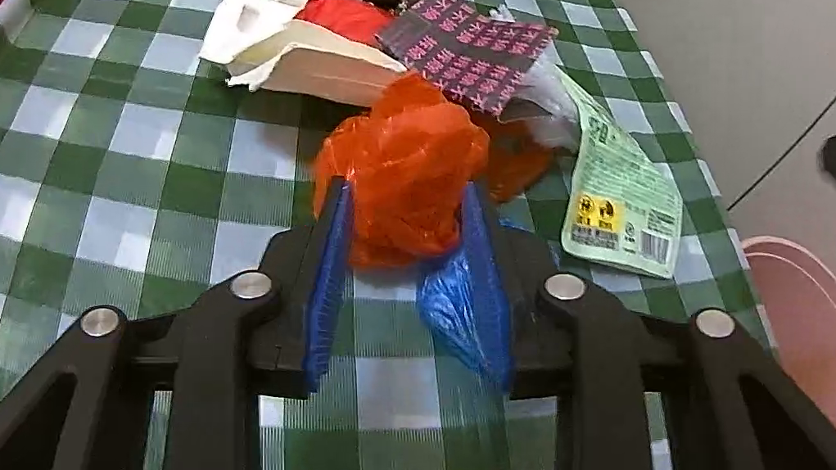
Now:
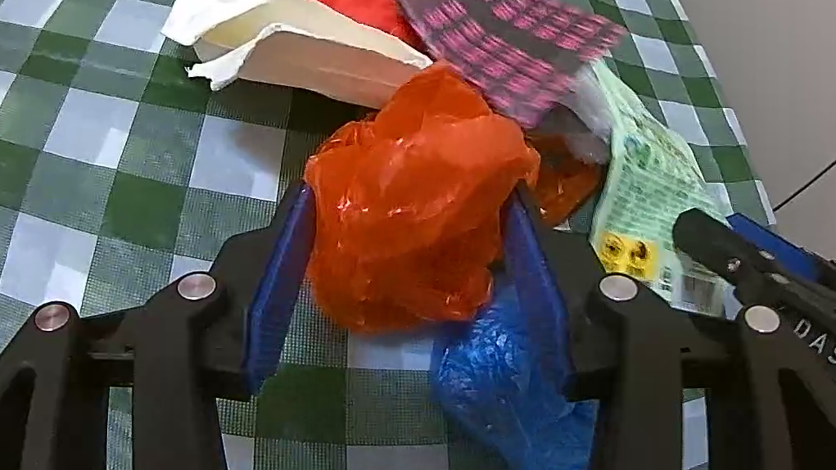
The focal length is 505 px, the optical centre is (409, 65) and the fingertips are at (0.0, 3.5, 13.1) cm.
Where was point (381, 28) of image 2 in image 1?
[370, 44]
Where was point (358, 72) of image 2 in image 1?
[354, 77]
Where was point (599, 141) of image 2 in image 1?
[562, 122]
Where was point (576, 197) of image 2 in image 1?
[532, 174]
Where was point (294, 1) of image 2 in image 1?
[304, 27]
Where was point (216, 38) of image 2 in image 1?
[247, 57]
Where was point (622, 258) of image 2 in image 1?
[594, 214]
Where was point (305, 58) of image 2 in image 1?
[314, 69]
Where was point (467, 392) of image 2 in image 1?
[447, 311]
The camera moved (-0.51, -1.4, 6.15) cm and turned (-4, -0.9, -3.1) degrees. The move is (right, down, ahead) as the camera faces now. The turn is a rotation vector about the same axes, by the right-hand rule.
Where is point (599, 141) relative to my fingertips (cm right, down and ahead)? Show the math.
Match in image 1: (562, 122)
Lens distortion: too large to triangulate
Estimated depth ≈ 18.1 cm
Right of the camera ≈ 7.2 cm
Down from the camera ≈ 2.9 cm
Offset = (right, down, depth) - fingertips = (7.2, 2.9, 18.1) - (0.0, 3.5, 13.1) = (7.2, -0.6, 5.0) cm
Would closing now pinch that exact spot? no
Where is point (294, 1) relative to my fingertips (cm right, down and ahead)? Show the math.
Match in image 1: (304, 27)
Lens distortion: small
With the camera's turn undone = (304, 27) rotated by (4, 0.9, 3.1) degrees = (315, -14)
Parallax in x = 315 - 294 = 21 px
Pixels from centre = 315 - 409 = -94 px
Depth = (focal length * move right - pixels from centre * move ahead) / parallax = (505 * (-0.51) - (-94) * 6.15) / 21 = (-257.55 - (-578.1)) / 21 = 320.55 / 21 = 15.3 cm
Right of the camera ≈ -3.6 cm
Down from the camera ≈ -2.0 cm
Offset = (right, down, depth) - fingertips = (-3.6, -2.0, 15.3) - (0.0, 3.5, 13.1) = (-3.6, -5.5, 2.2) cm
Would closing now pinch that exact spot? no
